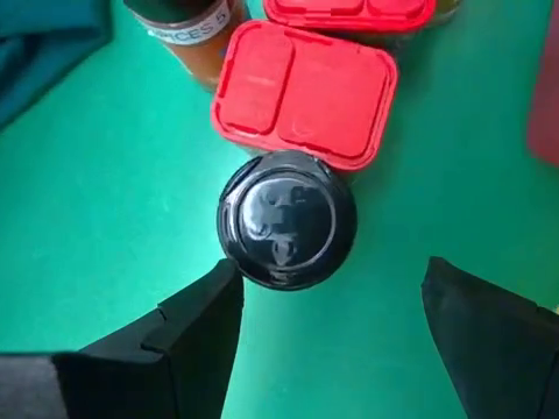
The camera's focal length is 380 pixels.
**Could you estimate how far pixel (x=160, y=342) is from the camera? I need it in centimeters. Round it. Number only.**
6

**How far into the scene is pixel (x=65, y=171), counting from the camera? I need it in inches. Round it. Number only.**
10

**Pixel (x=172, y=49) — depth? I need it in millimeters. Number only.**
171

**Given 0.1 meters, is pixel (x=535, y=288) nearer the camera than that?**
No.

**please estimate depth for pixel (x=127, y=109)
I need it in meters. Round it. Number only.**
0.24

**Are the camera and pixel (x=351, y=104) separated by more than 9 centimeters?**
Yes.

